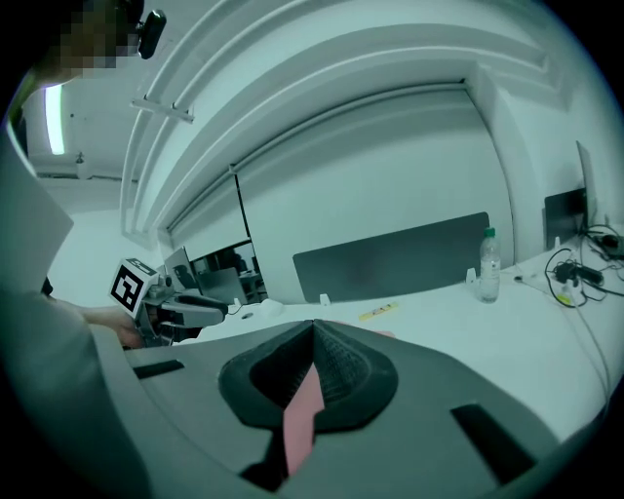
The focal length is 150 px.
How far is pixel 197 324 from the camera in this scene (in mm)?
168

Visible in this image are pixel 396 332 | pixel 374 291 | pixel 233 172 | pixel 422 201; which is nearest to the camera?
pixel 396 332

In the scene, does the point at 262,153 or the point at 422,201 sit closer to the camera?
the point at 422,201

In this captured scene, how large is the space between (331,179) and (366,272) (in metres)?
0.56

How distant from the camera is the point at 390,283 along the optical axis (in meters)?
0.52

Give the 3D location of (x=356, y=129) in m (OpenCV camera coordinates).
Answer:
(0.240, -0.678, 0.686)

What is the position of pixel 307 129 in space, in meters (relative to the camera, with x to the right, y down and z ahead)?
(-0.043, -0.757, 0.785)

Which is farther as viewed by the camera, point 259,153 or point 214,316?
point 259,153

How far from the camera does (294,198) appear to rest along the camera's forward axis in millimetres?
896

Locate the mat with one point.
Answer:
(304, 410)

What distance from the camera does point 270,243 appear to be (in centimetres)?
102.1

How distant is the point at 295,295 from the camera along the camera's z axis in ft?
3.33

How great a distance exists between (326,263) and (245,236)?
804 mm

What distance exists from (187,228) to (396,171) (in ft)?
7.12

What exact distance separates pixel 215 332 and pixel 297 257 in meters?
0.54

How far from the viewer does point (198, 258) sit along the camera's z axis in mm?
1475

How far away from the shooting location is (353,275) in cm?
56.3

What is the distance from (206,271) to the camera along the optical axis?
1.51 metres
